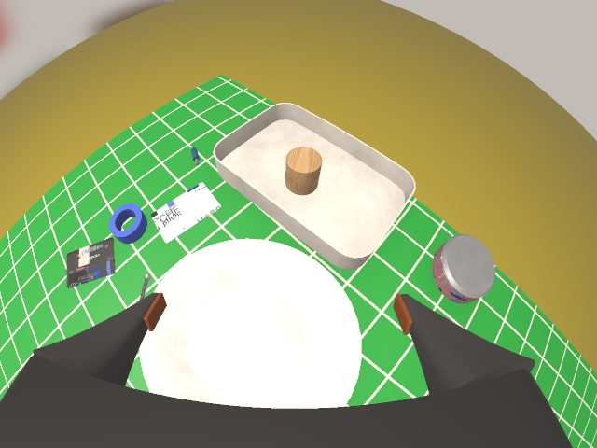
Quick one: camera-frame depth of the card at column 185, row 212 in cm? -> about 33.6 cm
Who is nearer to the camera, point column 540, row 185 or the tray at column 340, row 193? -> the tray at column 340, row 193
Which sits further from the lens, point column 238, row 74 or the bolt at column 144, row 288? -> point column 238, row 74
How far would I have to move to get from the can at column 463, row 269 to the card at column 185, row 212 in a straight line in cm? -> about 35.2 cm
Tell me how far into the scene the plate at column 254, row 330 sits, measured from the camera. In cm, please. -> about 26.8 cm
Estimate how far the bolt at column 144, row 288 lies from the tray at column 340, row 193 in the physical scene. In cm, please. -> about 27.5 cm
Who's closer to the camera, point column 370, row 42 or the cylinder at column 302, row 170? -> the cylinder at column 302, row 170
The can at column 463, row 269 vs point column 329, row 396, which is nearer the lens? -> point column 329, row 396
